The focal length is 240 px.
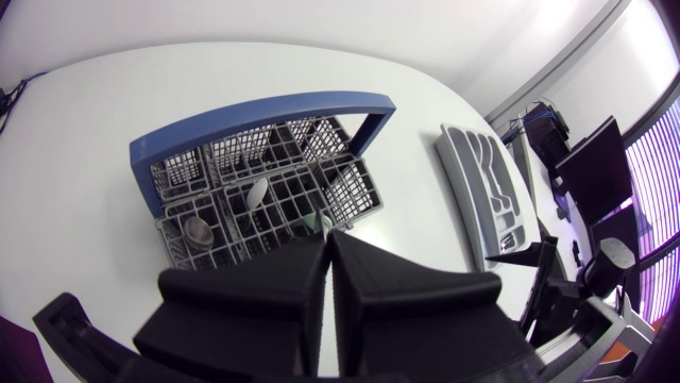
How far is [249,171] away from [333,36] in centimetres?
50.4

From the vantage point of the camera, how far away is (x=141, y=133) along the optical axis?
295mm

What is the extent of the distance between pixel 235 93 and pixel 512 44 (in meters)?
1.06

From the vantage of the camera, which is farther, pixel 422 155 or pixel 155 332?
pixel 422 155

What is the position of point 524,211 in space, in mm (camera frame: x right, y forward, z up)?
(676, 631, -131)

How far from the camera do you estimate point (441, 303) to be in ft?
0.13

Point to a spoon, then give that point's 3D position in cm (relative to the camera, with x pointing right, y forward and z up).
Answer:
(258, 192), at (-5.6, 18.4, -1.5)

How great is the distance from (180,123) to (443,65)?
92.1cm

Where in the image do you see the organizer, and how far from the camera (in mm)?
(483,192), 484 mm

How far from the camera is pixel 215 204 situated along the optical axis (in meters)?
0.19

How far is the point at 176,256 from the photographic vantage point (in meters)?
0.16

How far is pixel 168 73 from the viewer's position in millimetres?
361

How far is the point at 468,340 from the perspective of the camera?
31mm

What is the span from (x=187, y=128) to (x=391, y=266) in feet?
0.39

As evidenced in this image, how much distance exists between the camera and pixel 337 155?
0.857ft

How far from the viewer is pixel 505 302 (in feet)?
1.37

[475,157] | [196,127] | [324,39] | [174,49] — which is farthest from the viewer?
[324,39]

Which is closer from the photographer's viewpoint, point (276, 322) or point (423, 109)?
point (276, 322)

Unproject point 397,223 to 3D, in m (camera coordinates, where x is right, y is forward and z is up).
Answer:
(0.118, 0.402, -0.088)
